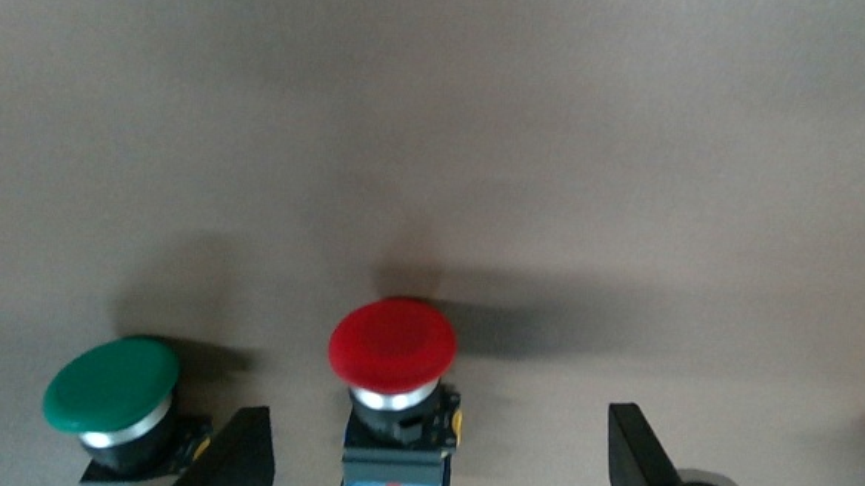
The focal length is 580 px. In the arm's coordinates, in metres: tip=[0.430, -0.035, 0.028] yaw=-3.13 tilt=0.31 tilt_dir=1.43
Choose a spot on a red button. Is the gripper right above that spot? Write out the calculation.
Red button: pixel (393, 345)
Where the gripper would land: (444, 380)
Offset right in the picture ≈ -0.015 m
Offset up in the picture ≈ 0.012 m
Picture right, in the arm's axes = (cos(yaw), sin(yaw)) = (cos(-3.13), sin(-3.13)) = (-1.000, -0.012)
Picture up, in the arm's axes = (-sin(yaw), cos(yaw)) = (0.012, -1.000)
Move = offset right * picture right + offset up * picture up = -0.015 * (-1.000, -0.012) + 0.012 * (0.012, -1.000) = (0.015, -0.012) m
New position = tip + move = (0.430, -0.035) + (0.015, -0.012) = (0.445, -0.047) m
Length of the move = sqrt(0.015^2 + (-0.012)^2) = 0.019 m
Lined up (within 0.02 m)? 0.019 < 0.02, so yes
